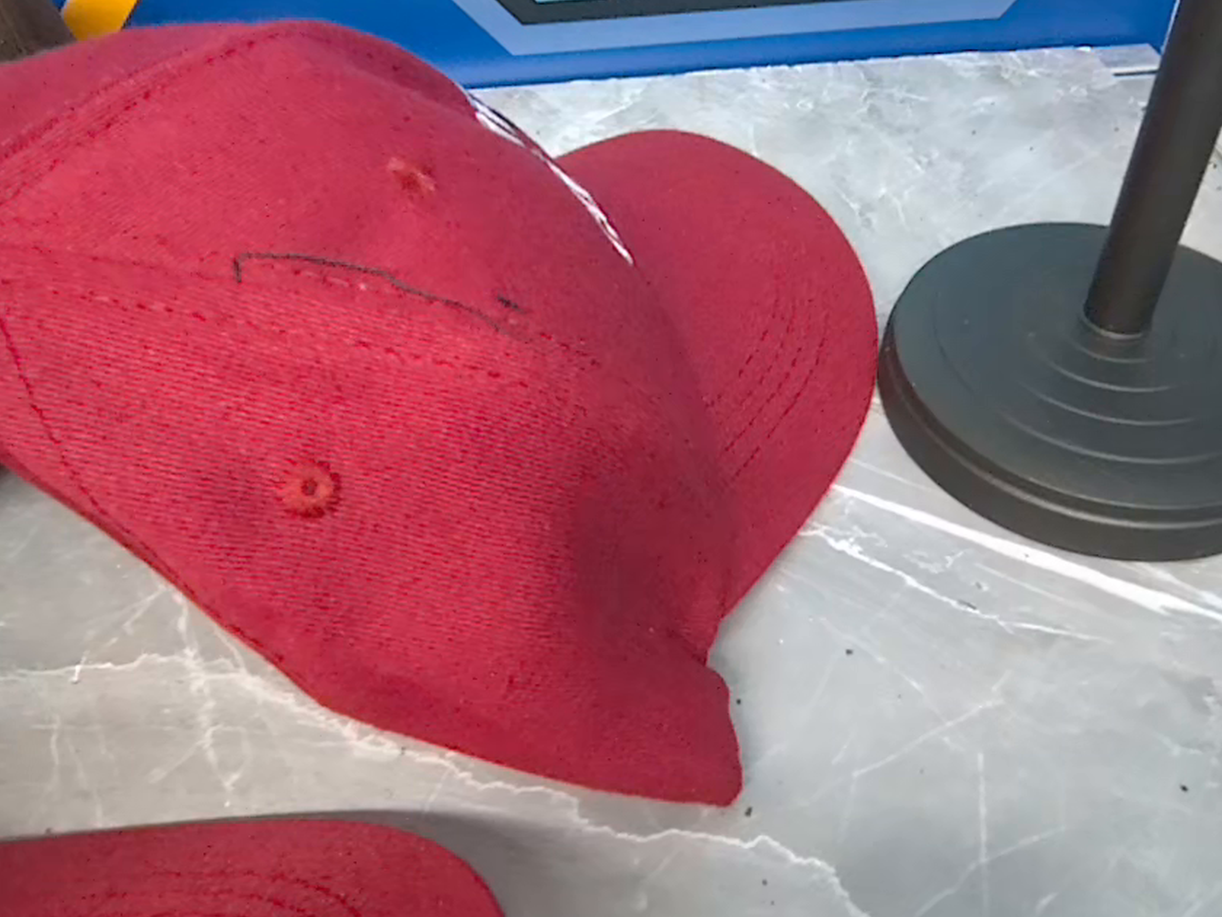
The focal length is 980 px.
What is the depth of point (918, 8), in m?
0.425
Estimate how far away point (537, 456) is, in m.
0.153
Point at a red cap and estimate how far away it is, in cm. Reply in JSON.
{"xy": [442, 389], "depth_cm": 14.5}
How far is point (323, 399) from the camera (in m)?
0.141
